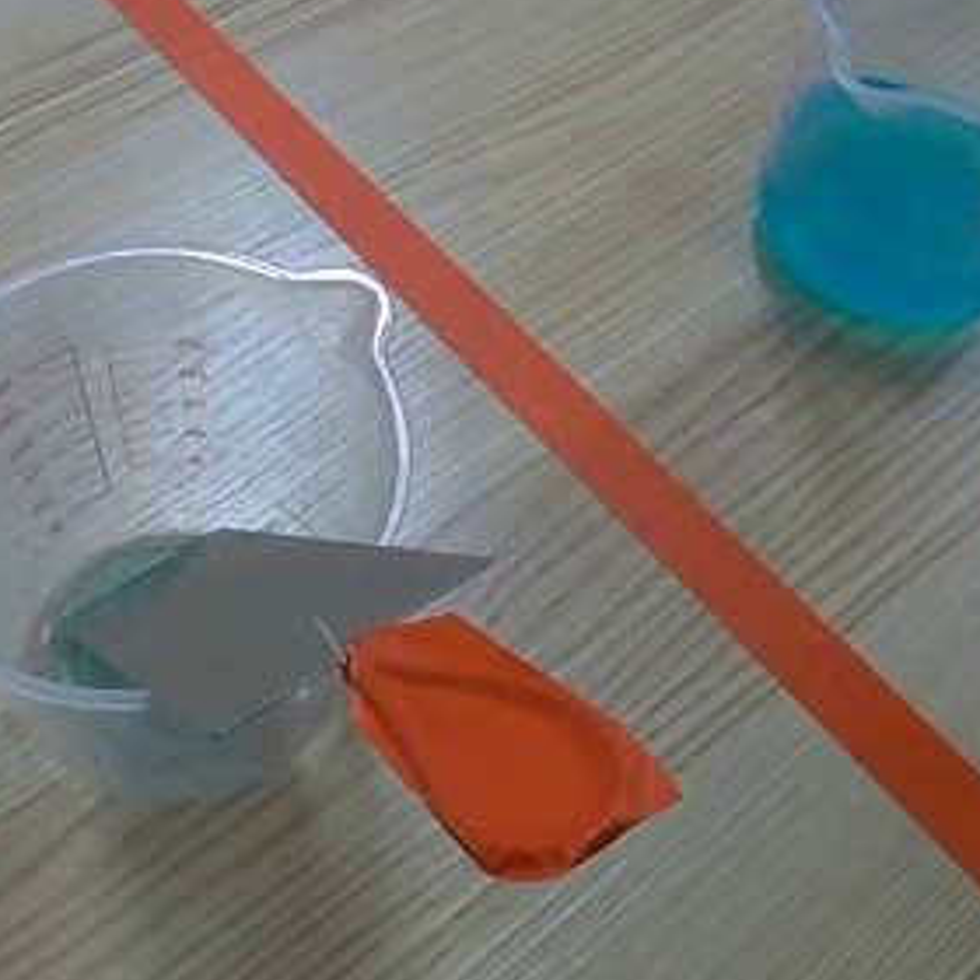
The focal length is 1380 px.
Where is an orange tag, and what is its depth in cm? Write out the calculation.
Pixel: (537, 782)
Edges: (423, 804), (556, 684)
Span in the image = sqrt((556 - 423)^2 + (804 - 684)^2) = 179 px
True span: about 1.8 cm
Distance from the camera = focal length * true span / span in the image = 1380 * 1.8 / 179 = 13.9 cm
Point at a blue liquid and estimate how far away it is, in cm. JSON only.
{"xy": [911, 215], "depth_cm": 33.9}
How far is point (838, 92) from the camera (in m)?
0.329
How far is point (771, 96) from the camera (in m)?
0.422
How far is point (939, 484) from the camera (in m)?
0.344
